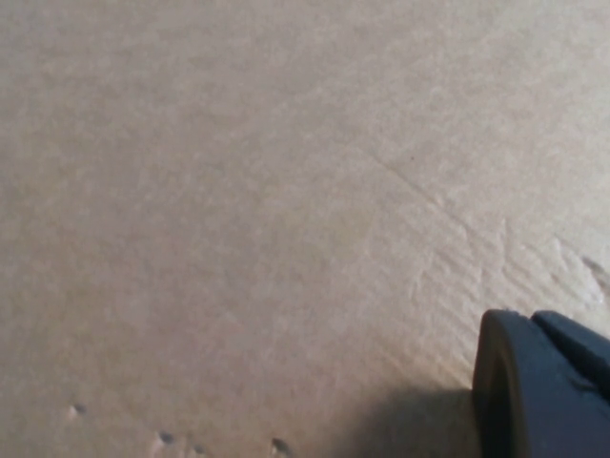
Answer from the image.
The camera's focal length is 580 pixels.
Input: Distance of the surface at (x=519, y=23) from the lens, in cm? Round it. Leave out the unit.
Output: 25
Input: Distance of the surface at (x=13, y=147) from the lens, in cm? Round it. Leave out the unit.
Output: 18
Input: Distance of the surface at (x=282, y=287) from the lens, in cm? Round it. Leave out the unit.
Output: 16
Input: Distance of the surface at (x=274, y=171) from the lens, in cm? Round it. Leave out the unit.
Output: 18
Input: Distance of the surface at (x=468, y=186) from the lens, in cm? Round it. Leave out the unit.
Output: 19
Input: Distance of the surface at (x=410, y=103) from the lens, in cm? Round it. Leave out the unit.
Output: 21
